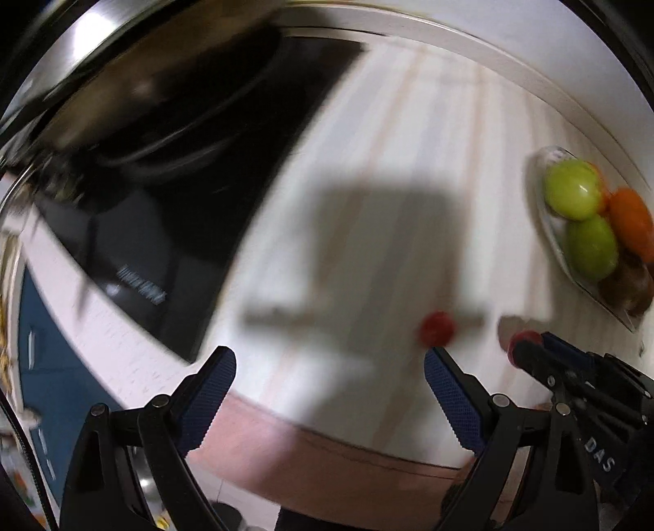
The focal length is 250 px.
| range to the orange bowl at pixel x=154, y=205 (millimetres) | not found |
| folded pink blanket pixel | not in the image |
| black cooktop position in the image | x=143, y=288 |
